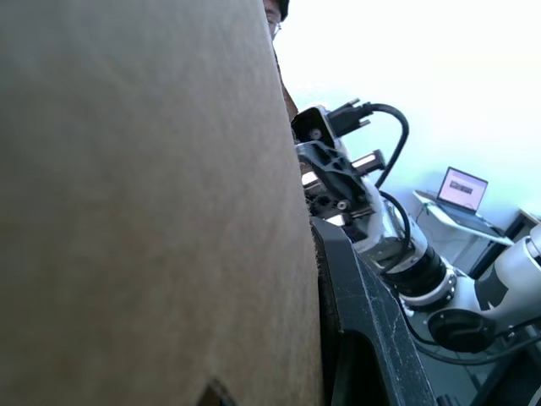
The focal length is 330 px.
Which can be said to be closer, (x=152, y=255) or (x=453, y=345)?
(x=152, y=255)

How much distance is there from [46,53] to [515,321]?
39.7 cm

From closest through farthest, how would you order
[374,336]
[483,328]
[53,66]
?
[53,66], [374,336], [483,328]

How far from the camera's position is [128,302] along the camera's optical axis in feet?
0.120

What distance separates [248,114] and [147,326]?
0.123 ft

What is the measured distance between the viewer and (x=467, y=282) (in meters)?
0.347

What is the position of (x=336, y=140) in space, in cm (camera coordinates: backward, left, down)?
(-25.3, -5.1, -4.6)

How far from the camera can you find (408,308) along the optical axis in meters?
0.360

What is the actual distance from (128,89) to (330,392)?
6.0 cm

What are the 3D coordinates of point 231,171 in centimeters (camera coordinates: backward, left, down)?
(-5.2, 0.6, -0.5)

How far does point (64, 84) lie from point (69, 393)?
0.033 m

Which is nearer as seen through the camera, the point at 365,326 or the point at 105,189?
the point at 105,189

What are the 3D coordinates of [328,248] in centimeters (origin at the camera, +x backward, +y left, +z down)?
(-7.3, -1.3, 1.0)

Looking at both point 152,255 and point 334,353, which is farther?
point 334,353

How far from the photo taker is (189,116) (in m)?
0.046

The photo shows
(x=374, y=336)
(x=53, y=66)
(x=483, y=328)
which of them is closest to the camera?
(x=53, y=66)

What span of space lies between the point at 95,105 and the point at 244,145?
2.4 cm

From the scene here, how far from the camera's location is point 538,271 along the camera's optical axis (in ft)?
0.936

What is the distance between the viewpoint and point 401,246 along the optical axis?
11.91 inches

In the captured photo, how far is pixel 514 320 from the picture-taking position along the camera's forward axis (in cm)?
30.9

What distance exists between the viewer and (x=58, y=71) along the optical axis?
0.115 feet

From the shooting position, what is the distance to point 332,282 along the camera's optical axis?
6.5 cm
